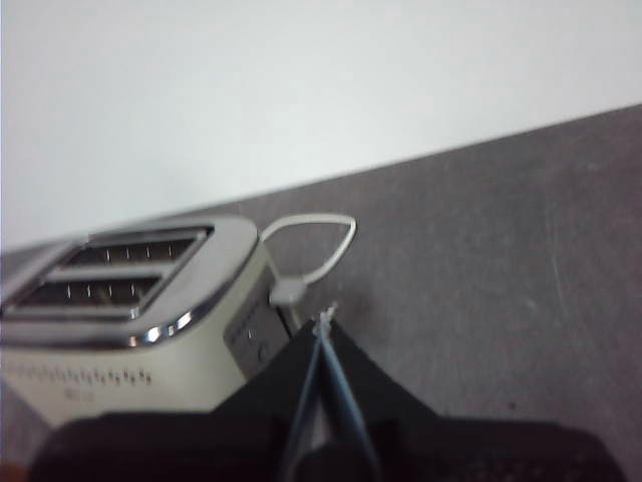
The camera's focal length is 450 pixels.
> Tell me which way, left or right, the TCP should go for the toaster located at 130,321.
From what I can see, left.
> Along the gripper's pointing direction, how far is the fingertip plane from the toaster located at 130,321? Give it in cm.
The toaster located at 130,321 is 14.6 centimetres ahead.
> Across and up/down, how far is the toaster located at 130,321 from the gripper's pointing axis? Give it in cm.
Move the gripper 13.1 centimetres to the left and 8.7 centimetres down.
